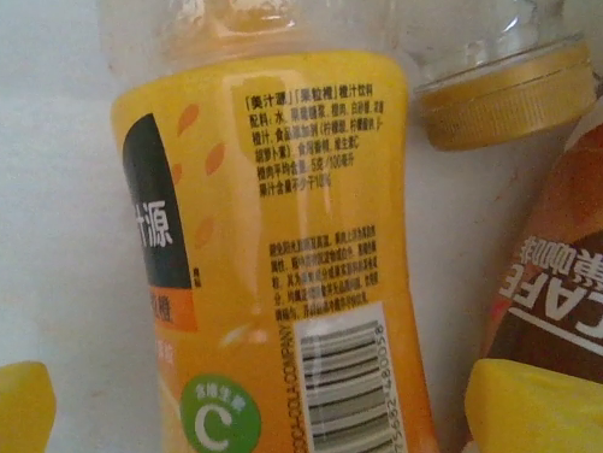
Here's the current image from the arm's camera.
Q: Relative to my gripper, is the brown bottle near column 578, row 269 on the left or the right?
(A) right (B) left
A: (A) right
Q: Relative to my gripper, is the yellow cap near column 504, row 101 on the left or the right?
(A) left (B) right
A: (B) right
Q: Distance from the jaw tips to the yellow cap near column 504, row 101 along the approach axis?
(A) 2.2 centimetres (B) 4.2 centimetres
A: (B) 4.2 centimetres
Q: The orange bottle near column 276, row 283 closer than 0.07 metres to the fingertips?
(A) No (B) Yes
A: (B) Yes
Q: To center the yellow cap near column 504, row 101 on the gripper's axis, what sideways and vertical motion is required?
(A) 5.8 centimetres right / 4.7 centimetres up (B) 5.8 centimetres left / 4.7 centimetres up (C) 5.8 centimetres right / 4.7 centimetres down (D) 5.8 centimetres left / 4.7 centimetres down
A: (A) 5.8 centimetres right / 4.7 centimetres up
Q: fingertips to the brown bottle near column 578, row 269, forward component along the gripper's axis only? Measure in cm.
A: 2.3 centimetres
